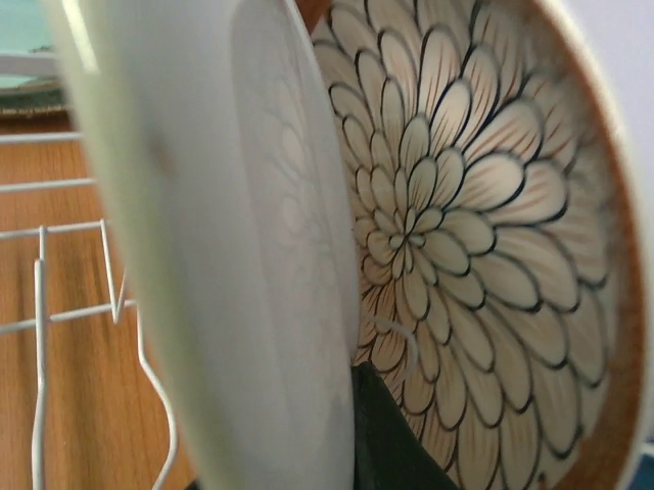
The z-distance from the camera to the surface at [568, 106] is 7 cm.
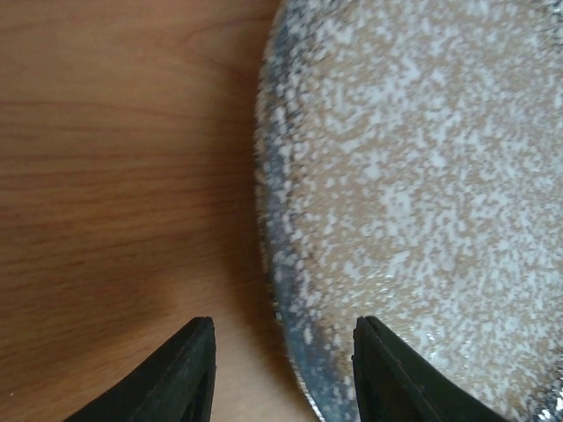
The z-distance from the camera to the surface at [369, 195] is 14 cm.
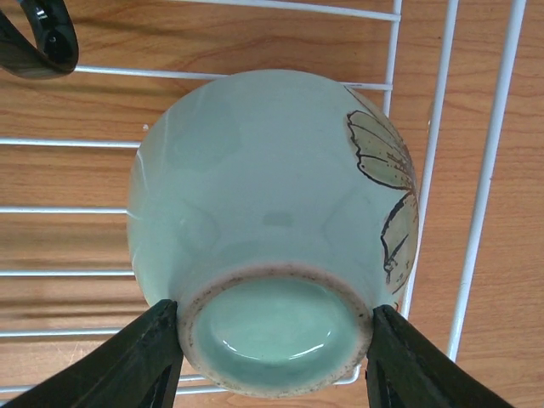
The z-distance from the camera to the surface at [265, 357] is 9 cm.
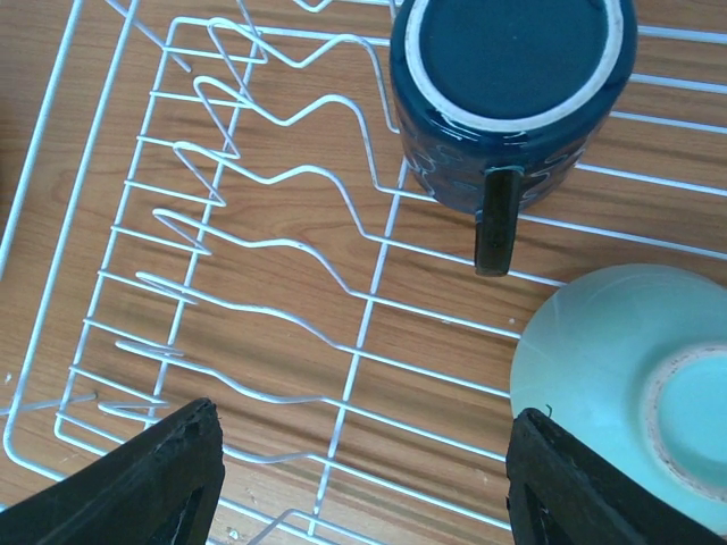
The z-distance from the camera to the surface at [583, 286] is 21 cm.
